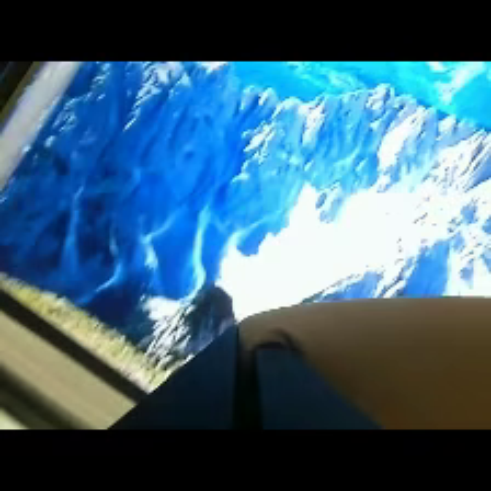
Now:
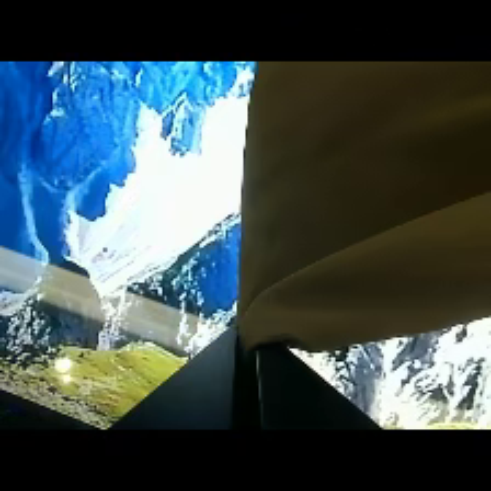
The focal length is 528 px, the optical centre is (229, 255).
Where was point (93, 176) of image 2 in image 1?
[255, 225]
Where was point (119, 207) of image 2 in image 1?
[268, 251]
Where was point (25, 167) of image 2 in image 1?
[207, 208]
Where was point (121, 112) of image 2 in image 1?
[289, 185]
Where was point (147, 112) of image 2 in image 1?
[309, 189]
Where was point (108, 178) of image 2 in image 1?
[266, 229]
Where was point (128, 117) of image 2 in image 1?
[293, 189]
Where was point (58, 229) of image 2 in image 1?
[217, 258]
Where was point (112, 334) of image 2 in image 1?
hidden
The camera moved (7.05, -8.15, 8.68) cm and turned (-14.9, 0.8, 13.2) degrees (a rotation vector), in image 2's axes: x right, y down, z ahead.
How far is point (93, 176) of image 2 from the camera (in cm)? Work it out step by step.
Match in image 1: (255, 225)
Lens distortion: small
Corrected for the turn = (255, 225) rotated by (14.9, -0.8, -13.2) degrees = (224, 79)
Shift in x = 224 - 93 = 131 px
Pixels from centre = 224 - 229 = -5 px
Depth = (focal length * move right - pixels from centre * move ahead) / shift = (528 * 7.05 - (-5) * 8.68) / 131 = (3722.4 - (-43.4)) / 131 = 3765.8 / 131 = 28.7 cm
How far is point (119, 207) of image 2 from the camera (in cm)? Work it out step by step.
Match in image 1: (268, 251)
Lens distortion: small
Corrected for the turn = (268, 251) rotated by (14.9, -0.8, -13.2) degrees = (244, 103)
Shift in x = 244 - 119 = 125 px
Pixels from centre = 244 - 229 = 15 px
Depth = (focal length * move right - pixels from centre * move ahead) / shift = (528 * 7.05 - 15 * 8.68) / 125 = (3722.4 - 130.2) / 125 = 3592.2 / 125 = 28.7 cm
